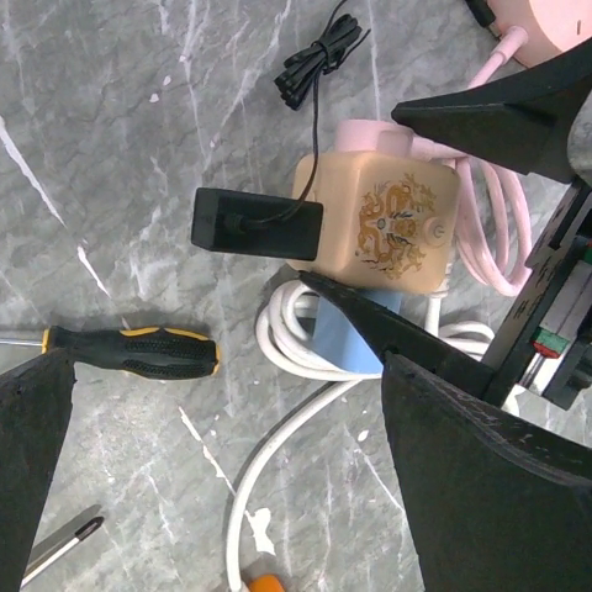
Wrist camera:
### Camera view: the screwdriver at x=159, y=352 left or right of the gripper?
left

### Question for the scene: gripper goes 1 in ahead in its facing direction — is the screwdriver at x=159, y=352 still beyond it?
yep

